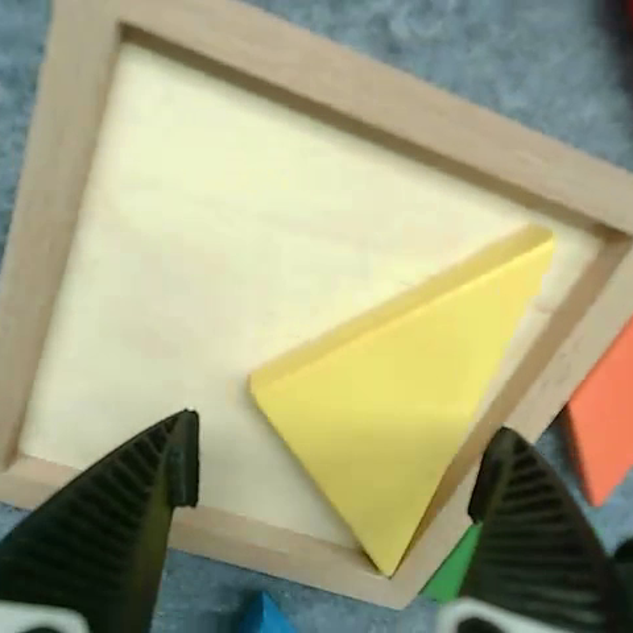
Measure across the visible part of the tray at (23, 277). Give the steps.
True size ≈ 12.7 cm
Opposite edges: (12, 223), (583, 379)
Apparent size = sqrt((583 - 12)^2 + (379 - 223)^2) = 592 px
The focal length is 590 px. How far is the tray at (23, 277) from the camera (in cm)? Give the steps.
Distance from the camera = focal length * true size / apparent size = 590 * 12.7 / 592 = 12.7 cm
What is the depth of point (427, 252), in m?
0.121
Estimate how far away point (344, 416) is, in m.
0.132
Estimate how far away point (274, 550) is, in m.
0.156
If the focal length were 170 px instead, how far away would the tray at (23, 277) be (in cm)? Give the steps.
Distance from the camera = focal length * true size / apparent size = 170 * 12.7 / 592 = 3.6 cm
